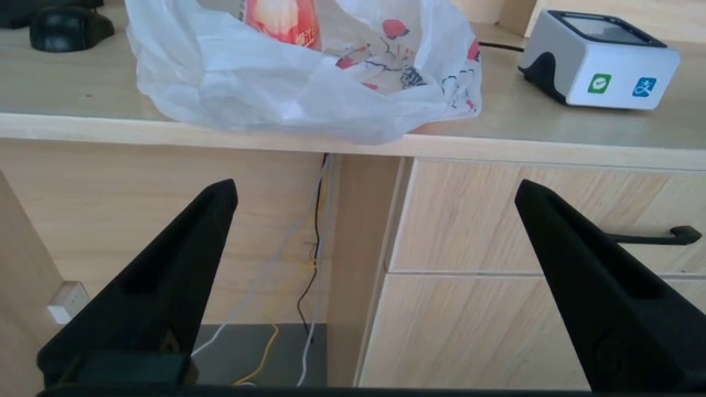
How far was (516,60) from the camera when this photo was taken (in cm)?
46.4

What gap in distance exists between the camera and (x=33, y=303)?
90.1cm

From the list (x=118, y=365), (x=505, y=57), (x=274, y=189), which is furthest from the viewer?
(x=274, y=189)

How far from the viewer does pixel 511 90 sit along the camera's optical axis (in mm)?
365

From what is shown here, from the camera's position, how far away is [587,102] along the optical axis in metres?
0.336

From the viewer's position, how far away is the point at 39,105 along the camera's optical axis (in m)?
0.253

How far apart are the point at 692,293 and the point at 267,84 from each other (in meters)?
0.542

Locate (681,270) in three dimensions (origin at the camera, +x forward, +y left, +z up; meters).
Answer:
(0.391, -0.370, -0.070)

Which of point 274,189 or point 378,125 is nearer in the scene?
point 378,125

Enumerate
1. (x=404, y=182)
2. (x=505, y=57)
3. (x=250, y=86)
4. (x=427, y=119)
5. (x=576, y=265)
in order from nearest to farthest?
(x=576, y=265)
(x=250, y=86)
(x=427, y=119)
(x=404, y=182)
(x=505, y=57)

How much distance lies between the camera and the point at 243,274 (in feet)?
3.308

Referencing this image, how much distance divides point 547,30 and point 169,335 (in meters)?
0.436

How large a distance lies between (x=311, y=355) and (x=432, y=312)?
76.5cm

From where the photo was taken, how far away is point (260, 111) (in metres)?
0.179

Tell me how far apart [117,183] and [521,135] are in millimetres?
841

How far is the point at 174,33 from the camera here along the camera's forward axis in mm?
232

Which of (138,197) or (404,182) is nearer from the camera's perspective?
(404,182)

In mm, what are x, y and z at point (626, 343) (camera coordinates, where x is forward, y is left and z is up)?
(76, -60, -29)

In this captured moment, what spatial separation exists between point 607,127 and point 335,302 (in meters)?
0.627

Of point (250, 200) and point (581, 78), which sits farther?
point (250, 200)

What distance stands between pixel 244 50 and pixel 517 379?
1.860ft

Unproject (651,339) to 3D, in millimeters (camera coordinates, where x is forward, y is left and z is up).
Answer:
(69, -59, -26)

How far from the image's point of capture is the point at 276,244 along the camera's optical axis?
0.939 m
